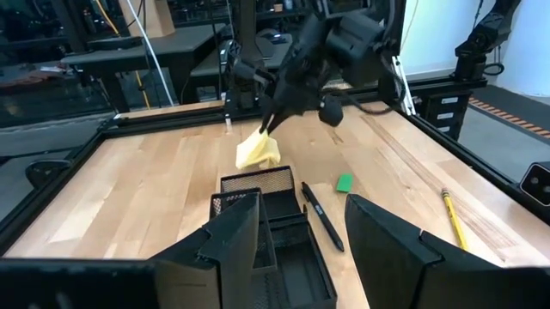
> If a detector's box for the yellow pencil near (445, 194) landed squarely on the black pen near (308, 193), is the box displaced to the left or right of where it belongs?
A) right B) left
B)
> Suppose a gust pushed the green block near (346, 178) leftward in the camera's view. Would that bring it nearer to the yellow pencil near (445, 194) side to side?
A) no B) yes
A)
